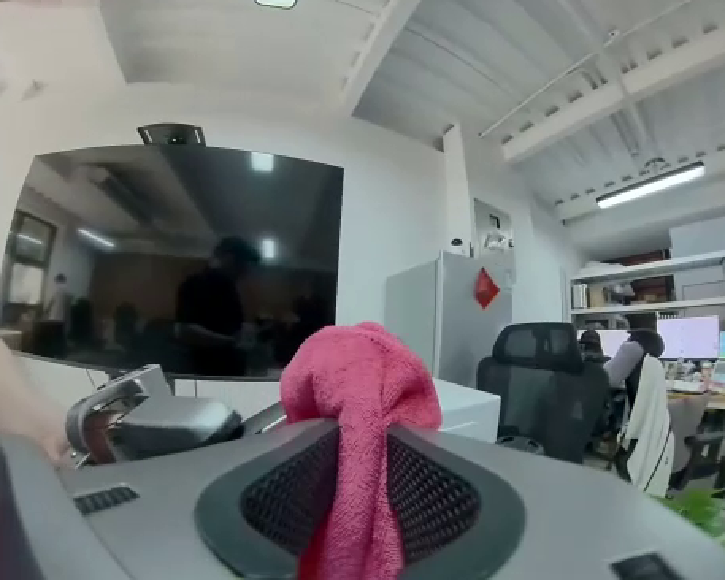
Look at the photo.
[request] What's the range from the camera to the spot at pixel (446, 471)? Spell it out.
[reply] six centimetres
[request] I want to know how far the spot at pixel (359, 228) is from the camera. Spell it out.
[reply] one hundred forty-seven centimetres
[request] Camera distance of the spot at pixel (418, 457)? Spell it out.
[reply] seven centimetres
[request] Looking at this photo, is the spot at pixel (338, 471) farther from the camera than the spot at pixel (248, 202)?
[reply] no
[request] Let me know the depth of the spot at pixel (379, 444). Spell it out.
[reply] ten centimetres
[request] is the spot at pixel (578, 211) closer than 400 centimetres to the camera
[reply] yes
